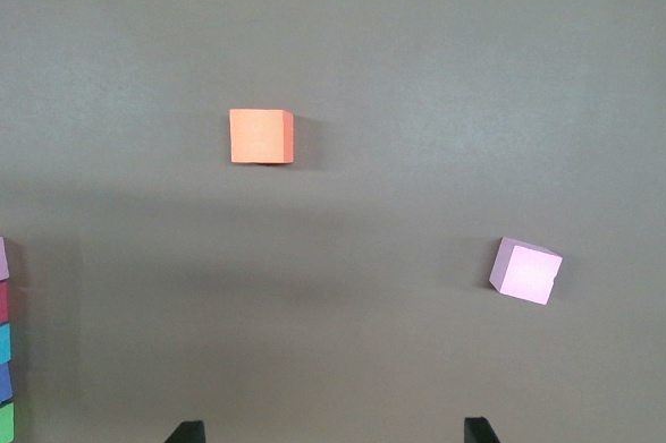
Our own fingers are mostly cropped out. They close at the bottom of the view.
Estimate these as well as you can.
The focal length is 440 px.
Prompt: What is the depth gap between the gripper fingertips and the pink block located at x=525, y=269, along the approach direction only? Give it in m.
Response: 0.361 meters

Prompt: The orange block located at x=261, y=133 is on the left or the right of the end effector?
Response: left

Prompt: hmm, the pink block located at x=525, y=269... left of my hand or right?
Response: right

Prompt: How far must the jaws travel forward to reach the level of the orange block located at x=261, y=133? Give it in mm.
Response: 360 millimeters

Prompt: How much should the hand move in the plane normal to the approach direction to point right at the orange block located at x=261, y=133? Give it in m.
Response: 0.105 meters left, 0.170 meters up

